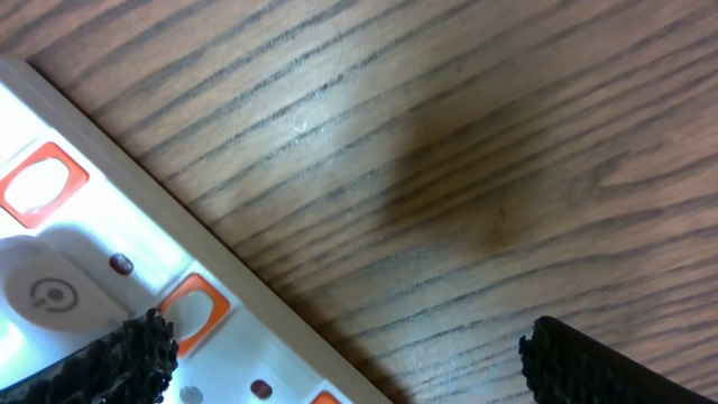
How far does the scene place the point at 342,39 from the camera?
10.9 cm

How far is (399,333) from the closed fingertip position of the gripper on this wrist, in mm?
39

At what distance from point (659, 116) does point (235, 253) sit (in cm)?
14.1

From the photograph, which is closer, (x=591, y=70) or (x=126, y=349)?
(x=126, y=349)

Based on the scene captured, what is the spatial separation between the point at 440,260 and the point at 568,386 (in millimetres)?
50

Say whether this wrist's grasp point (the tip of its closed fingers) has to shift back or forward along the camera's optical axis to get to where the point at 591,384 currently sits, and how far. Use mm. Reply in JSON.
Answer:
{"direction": "back", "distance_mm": 23}

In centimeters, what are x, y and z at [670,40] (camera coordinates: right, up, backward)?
(9.1, 4.6, -10.4)

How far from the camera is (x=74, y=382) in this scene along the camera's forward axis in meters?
0.063

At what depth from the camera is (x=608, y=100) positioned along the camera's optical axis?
10.8 centimetres

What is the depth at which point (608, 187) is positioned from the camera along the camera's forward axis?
114mm

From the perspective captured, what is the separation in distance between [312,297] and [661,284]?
0.385ft

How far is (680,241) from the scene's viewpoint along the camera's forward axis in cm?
11.6

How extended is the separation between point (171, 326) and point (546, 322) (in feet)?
0.320

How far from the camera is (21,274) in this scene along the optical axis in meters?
0.079

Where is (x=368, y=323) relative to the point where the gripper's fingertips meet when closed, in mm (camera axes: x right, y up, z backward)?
(5, -9, -34)

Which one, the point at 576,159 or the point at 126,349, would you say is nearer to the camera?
the point at 126,349

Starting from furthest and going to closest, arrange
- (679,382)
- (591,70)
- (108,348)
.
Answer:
1. (679,382)
2. (591,70)
3. (108,348)

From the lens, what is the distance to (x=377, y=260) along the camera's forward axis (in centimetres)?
12.3

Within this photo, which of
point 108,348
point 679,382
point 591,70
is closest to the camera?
point 108,348

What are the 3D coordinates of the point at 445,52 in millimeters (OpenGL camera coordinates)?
(27, 44, -108)

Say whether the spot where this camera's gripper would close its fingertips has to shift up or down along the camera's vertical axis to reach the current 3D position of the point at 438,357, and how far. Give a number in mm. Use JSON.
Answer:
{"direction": "down", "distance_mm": 21}

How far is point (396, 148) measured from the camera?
4.52 inches

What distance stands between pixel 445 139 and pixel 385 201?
27mm

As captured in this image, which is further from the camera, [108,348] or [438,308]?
[438,308]

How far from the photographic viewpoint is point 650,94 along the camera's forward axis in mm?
108

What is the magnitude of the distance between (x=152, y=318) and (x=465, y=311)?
0.096 metres

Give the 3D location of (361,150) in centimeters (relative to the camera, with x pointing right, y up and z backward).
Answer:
(0.2, 1.6, -11.6)
